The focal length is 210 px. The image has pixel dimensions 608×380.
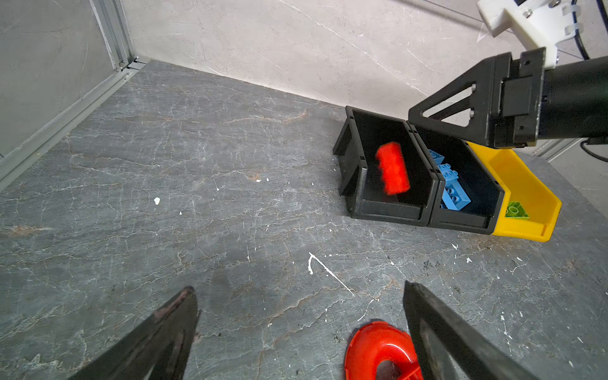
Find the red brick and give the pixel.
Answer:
(393, 168)

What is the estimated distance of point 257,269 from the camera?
0.807ft

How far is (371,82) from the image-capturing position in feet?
1.75

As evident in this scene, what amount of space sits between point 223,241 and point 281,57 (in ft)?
1.35

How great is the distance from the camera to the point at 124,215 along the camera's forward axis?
0.25 m

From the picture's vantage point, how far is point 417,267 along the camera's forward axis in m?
0.30

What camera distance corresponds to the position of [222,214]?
0.28 metres

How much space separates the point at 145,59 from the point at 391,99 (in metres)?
0.60

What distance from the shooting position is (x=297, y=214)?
0.30 meters

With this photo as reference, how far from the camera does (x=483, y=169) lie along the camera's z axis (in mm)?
354

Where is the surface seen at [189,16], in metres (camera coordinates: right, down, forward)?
(-0.237, -0.315, 0.438)

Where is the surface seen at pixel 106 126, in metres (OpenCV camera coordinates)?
(-0.297, -0.076, 0.319)

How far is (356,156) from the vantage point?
0.30 meters

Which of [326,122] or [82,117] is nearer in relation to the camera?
[82,117]

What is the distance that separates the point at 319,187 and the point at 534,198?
39.2cm

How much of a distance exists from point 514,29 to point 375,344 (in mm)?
309

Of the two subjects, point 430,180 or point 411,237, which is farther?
point 411,237

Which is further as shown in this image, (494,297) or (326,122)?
(326,122)
